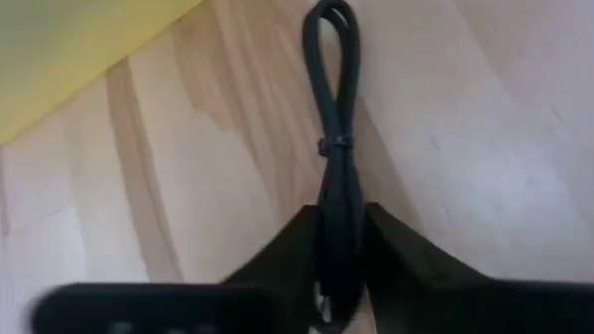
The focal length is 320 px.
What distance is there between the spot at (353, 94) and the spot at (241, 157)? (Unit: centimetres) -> About 4.7 cm, straight-line.
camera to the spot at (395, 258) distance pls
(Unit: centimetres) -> Roughly 7.2 cm.
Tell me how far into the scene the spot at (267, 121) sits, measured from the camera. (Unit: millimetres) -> It's 118 mm away.
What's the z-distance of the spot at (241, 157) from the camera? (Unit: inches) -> Roughly 4.7 in.
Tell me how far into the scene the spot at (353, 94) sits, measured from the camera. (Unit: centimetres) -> Its depth is about 10.6 cm.
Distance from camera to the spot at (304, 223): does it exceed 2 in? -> Yep.
